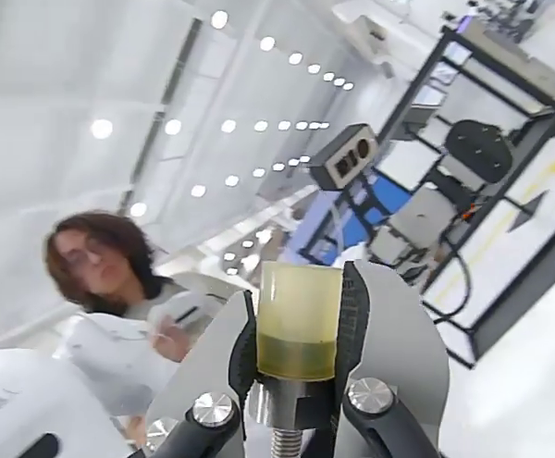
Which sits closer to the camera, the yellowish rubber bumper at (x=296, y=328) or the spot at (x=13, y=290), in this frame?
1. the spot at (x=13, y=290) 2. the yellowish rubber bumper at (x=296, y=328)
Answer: 2.
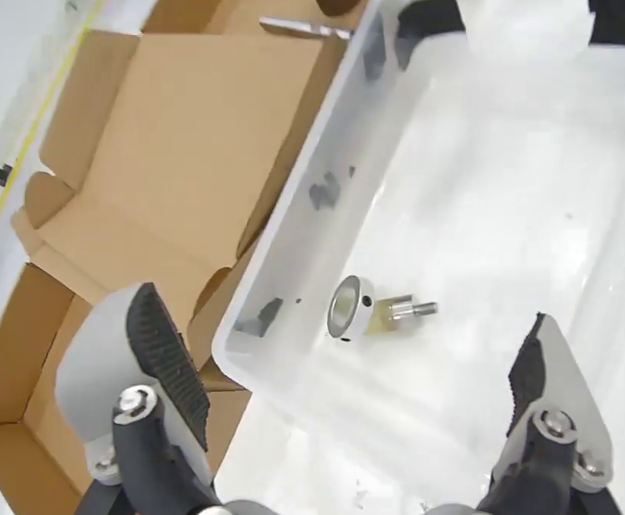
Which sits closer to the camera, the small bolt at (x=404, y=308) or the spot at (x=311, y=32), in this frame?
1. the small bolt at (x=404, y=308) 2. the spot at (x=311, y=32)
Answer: 1.
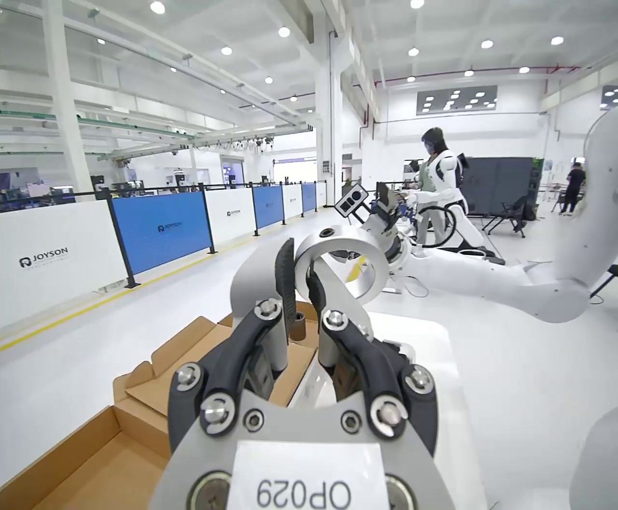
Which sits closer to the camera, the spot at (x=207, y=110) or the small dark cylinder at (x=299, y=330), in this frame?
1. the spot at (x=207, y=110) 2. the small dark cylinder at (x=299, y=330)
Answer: 2.
